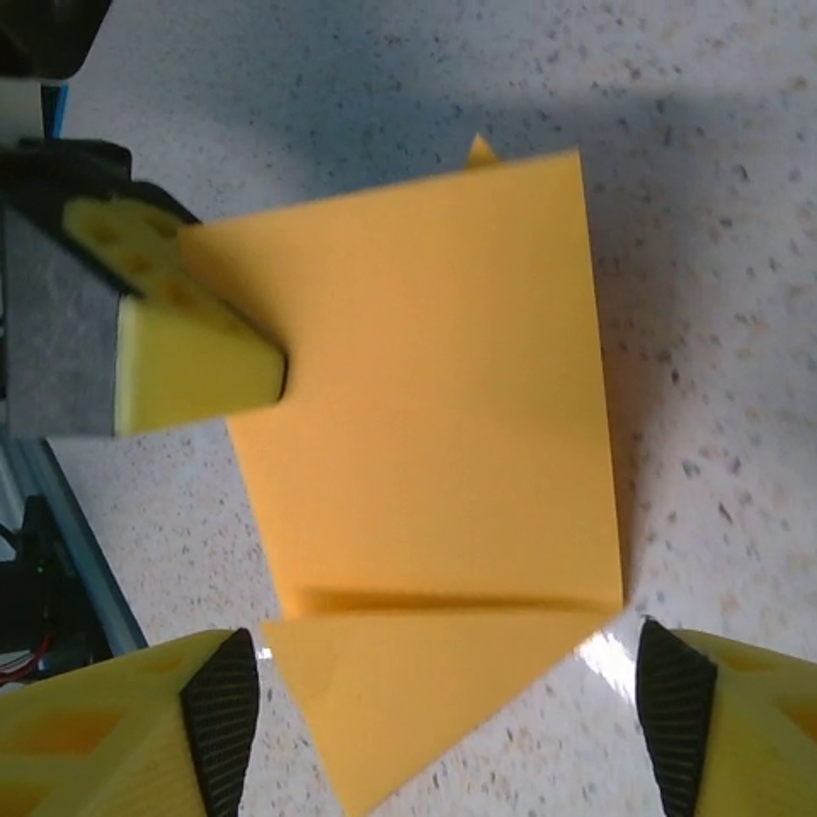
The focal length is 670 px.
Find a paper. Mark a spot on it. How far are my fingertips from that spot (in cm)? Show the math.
Where the fingertips would meet: pixel (448, 662), depth ≈ 9.3 cm
Paper: pixel (429, 468), depth ≈ 15.9 cm
Forward = object depth - fingertip depth = 15.9 - 9.3 = 6.6 cm
Right of the fingertips ≈ -0.3 cm
Down from the fingertips ≈ -2.2 cm
Straight-line distance = √(forward² + right² + down²) = √(6.6² + (-0.3)² + (-2.2)²) = 7.0 cm
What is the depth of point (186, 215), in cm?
18.3
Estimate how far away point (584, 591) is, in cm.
15.8
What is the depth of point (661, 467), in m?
0.153
